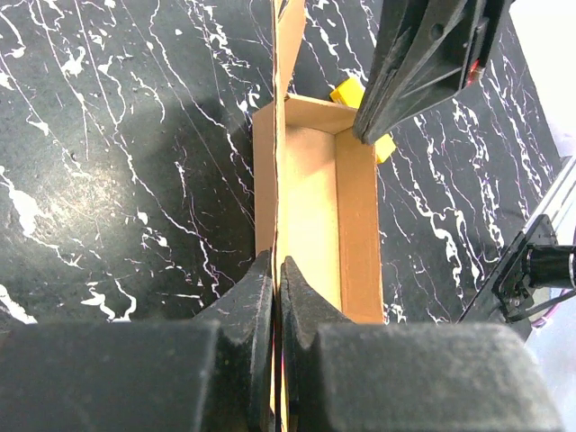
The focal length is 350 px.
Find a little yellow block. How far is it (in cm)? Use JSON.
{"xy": [348, 94], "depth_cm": 34.5}
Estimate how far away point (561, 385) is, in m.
0.571
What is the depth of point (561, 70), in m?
0.600
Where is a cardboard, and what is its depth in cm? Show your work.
Position in the image: (315, 171)
Edges: (254, 165), (375, 159)
Apparent span = sqrt((375 - 254)^2 + (165 - 159)^2) = 121 px
Real span: about 10.3 cm
Depth = focal length * real span / apparent span = 350 * 10.3 / 121 = 29.8 cm
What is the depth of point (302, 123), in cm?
30.7
